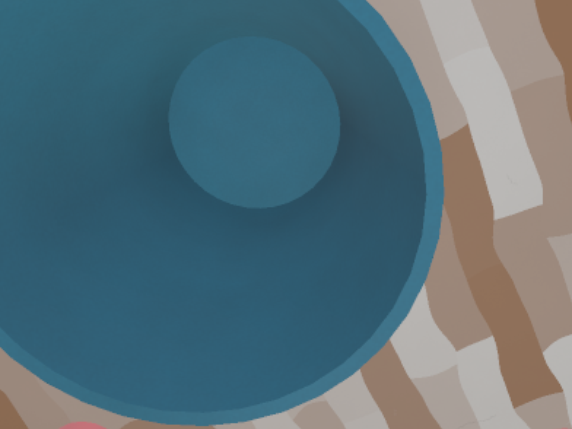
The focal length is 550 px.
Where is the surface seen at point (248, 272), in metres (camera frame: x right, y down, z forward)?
(-0.010, 0.016, 0.152)

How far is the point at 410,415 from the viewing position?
21.5 cm

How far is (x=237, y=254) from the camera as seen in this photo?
16.2cm

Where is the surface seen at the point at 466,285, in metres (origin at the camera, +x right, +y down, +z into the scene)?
(0.066, 0.026, 0.197)

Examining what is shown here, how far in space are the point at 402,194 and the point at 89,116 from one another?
80 mm

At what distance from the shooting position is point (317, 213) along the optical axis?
0.166 metres

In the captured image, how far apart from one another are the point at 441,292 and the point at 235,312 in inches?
3.69

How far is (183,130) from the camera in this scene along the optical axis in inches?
7.29

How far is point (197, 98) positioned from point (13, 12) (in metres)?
0.088

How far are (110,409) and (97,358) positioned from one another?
0.011 meters

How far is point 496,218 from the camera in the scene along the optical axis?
0.189 metres

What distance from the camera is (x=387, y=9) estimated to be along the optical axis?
17.2 cm

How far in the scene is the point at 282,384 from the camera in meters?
0.108

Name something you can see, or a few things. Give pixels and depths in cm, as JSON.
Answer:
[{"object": "cup", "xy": [177, 174], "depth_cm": 18.3}]

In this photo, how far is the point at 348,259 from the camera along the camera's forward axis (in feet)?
0.421
